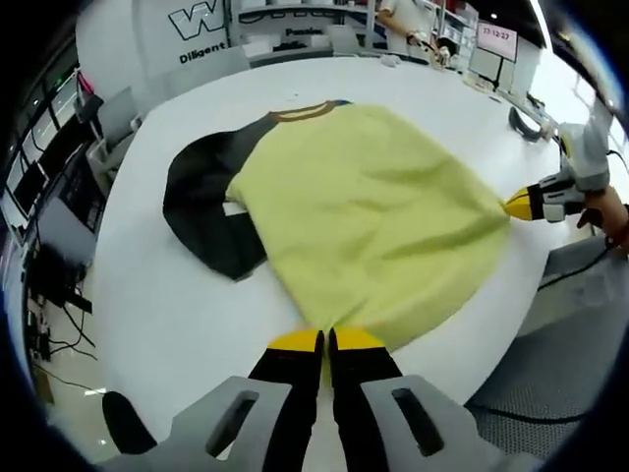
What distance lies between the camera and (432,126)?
342mm

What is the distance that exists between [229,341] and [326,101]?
1.454 ft

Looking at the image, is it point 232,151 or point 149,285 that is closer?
point 149,285

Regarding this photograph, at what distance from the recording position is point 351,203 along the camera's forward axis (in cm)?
20.6

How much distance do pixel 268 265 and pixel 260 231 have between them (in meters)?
0.03

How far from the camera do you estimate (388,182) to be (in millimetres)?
222

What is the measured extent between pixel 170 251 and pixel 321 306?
17.9 centimetres

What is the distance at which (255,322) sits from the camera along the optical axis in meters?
0.16

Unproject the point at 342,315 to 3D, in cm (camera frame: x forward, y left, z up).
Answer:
(14.1, -1.7, -5.7)

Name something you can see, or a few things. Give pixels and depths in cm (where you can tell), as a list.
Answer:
- garment [364, 211]: 20.0 cm
- white table [147, 324]

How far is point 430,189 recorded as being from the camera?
20.6cm

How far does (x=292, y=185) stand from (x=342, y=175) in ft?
0.19

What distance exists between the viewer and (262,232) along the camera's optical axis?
7.32 inches

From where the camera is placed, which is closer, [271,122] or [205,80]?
[271,122]

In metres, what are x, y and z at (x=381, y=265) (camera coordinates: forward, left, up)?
(0.170, -0.053, -0.025)

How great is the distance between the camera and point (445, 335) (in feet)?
0.47

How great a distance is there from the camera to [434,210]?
0.19 meters

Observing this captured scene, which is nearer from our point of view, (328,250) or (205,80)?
(328,250)
